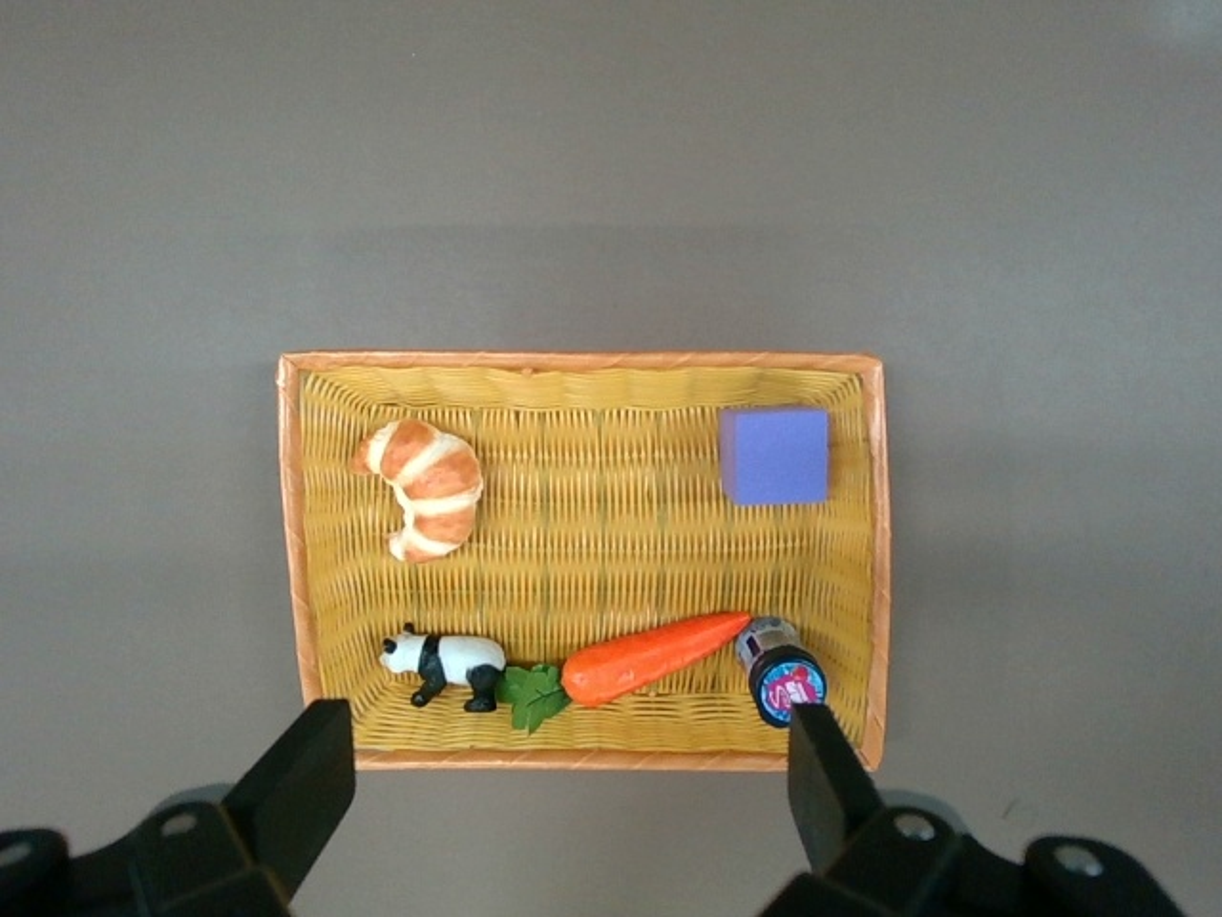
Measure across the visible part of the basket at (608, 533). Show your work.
True size: about 39.7 cm
Opposite edges: (289, 560), (888, 560)
Apparent size = 888 - 289 = 599 px
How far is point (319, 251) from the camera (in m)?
0.53
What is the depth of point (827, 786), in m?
0.12
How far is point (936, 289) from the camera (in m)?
0.54
